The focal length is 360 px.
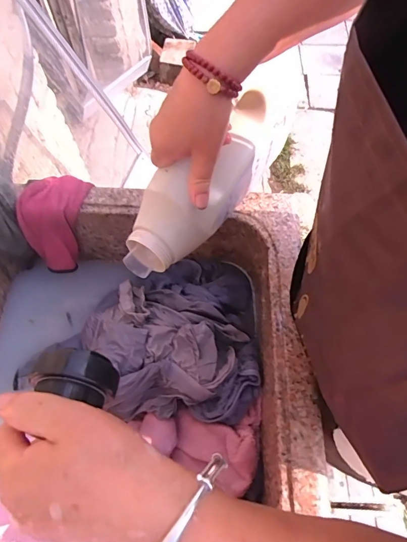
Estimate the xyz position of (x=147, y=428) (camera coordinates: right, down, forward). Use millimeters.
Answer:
(-79, 220, 509)

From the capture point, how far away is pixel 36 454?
0.199m

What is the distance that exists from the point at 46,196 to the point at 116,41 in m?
1.382

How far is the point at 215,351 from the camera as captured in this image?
53.1 cm

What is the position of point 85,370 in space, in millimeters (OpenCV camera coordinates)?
(-79, 66, 243)

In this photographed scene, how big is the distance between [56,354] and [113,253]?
1.404ft

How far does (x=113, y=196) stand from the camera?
56.6 centimetres

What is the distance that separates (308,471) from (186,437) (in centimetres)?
18.6

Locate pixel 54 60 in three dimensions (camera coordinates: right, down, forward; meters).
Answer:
(-0.249, -0.352, 0.610)

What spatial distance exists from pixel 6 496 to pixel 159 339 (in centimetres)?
34.5

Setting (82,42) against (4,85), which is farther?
(82,42)

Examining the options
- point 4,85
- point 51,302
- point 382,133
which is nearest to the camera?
point 382,133

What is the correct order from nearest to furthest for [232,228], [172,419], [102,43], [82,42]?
[172,419]
[232,228]
[82,42]
[102,43]

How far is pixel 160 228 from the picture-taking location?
0.391 m

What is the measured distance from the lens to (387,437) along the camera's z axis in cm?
18.2

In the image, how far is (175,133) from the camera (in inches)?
13.10

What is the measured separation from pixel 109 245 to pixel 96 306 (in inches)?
4.48

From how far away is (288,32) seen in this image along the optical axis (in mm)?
312

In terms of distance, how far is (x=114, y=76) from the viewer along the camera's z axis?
1572mm

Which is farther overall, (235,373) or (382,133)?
(235,373)

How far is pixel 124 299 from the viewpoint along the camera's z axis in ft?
1.939

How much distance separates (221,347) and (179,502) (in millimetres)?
382

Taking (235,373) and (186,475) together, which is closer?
(186,475)
